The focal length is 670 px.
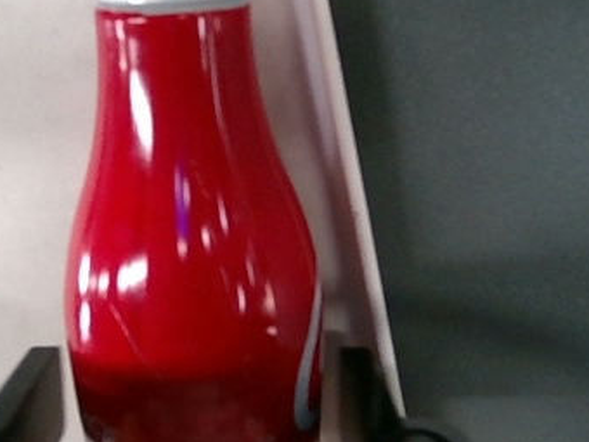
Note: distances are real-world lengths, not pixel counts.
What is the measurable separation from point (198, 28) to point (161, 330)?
54 mm

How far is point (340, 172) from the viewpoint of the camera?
156mm

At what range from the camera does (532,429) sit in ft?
0.57

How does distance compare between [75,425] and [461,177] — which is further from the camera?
[75,425]

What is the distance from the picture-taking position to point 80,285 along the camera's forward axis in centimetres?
12.8

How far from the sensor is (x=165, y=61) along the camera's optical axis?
11.3 cm

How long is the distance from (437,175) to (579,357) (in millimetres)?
55

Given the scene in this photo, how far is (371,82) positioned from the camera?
14.7cm

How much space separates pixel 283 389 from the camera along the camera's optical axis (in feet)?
0.44

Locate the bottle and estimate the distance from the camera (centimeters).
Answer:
(191, 285), 12.1 centimeters

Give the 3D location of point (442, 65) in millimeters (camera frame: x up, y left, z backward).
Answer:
(33, -31, -143)

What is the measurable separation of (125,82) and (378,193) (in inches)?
2.63

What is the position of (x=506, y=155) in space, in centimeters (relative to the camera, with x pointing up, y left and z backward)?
(1.5, -4.6, -14.8)

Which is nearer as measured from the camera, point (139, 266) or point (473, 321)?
point (139, 266)

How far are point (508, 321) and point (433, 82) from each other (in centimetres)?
6.0

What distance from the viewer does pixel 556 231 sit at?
153 millimetres

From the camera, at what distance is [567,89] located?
14.0cm

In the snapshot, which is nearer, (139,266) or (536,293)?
(139,266)
